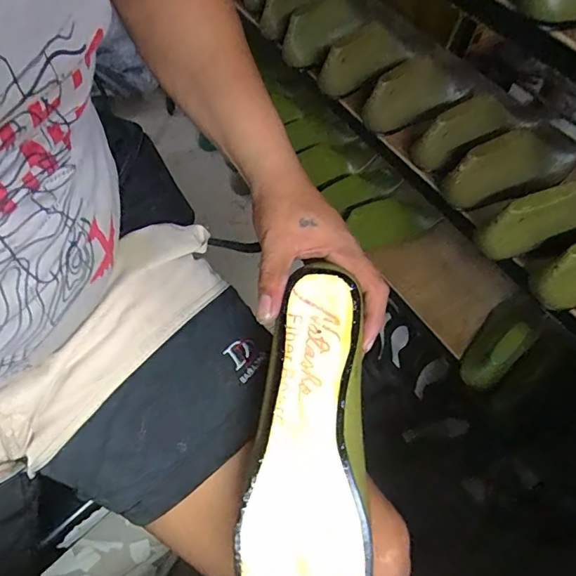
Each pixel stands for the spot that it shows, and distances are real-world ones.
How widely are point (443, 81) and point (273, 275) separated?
56.5 cm

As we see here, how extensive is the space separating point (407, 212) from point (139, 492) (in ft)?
2.451

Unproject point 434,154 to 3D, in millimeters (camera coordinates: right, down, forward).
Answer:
(205, -186, 657)

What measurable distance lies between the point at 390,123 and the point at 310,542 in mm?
568

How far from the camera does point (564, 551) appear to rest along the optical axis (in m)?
0.784

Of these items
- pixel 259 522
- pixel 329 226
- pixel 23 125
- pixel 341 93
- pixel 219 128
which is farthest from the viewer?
pixel 341 93

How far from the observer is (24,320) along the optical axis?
296mm

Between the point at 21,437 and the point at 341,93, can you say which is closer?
the point at 21,437

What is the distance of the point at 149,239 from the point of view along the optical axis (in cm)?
40.3

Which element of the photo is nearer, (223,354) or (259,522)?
(259,522)

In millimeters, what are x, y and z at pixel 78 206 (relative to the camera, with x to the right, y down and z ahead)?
(-140, -54, 312)

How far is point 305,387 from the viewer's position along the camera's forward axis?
30.9cm

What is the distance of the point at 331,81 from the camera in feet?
2.363

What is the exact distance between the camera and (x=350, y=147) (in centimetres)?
97.9

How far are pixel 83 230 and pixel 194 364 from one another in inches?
4.88

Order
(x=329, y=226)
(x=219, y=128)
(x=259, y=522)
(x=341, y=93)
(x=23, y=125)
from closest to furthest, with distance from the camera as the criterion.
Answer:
(x=23, y=125) → (x=259, y=522) → (x=329, y=226) → (x=219, y=128) → (x=341, y=93)

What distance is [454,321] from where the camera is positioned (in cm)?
80.4

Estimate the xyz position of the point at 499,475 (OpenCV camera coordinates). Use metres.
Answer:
(0.384, 0.342, 0.855)

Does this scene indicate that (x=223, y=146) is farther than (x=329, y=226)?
Yes

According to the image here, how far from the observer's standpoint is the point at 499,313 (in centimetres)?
76.6

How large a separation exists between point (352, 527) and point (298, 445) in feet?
0.190

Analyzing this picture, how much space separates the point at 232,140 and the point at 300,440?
243 millimetres

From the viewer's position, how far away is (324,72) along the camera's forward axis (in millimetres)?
724
